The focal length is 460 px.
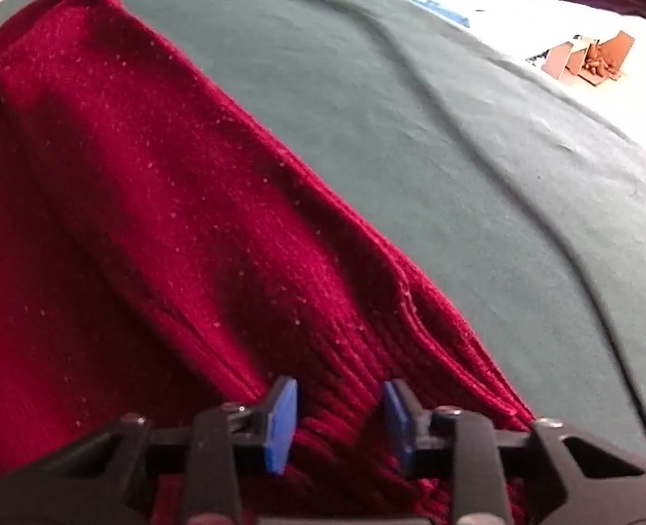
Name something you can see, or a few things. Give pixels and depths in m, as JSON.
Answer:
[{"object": "sweater", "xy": [97, 214], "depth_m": 0.196}, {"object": "cloth-covered desk", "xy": [458, 163], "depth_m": 0.256}]

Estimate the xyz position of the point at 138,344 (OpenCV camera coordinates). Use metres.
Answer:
(-0.073, 0.032, 0.171)

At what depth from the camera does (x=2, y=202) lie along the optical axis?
208 millimetres

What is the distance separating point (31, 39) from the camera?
0.895 feet

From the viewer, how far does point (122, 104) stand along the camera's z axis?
236mm

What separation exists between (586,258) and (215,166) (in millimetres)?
199

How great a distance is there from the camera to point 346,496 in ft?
0.46

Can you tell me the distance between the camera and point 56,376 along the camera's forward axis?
159 mm

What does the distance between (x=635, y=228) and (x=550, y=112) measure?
0.377 feet

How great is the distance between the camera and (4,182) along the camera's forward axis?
216 mm

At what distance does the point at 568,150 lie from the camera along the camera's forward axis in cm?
28.0

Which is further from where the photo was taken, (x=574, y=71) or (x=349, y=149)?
(x=574, y=71)

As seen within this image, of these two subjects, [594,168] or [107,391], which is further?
[594,168]

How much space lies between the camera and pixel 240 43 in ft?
1.05

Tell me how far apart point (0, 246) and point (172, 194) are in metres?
0.10

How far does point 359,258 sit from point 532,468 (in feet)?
0.40

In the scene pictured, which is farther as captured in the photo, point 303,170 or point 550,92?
point 550,92

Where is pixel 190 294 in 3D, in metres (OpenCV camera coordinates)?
(-0.053, 0.012, 0.179)
